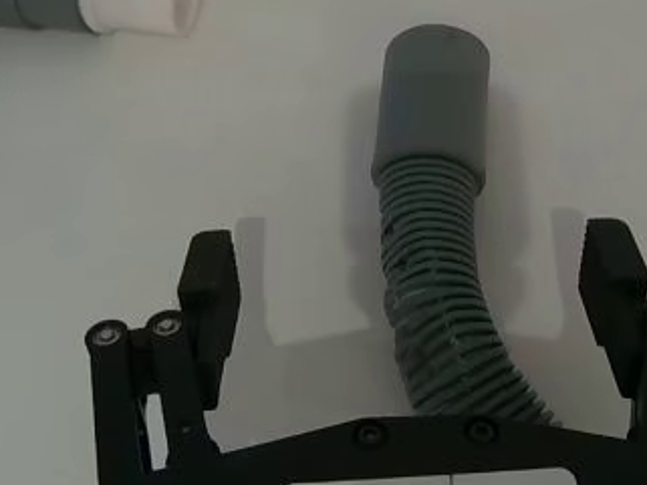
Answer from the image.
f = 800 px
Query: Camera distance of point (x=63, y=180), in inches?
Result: 9.1 inches
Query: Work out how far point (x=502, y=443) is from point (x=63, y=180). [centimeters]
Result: 15.8 centimeters
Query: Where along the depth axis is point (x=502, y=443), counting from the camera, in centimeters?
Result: 11.9 centimeters
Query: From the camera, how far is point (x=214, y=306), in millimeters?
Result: 161 millimeters
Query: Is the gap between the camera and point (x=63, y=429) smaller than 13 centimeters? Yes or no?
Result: no
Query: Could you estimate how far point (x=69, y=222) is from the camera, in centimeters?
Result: 22.6 centimeters
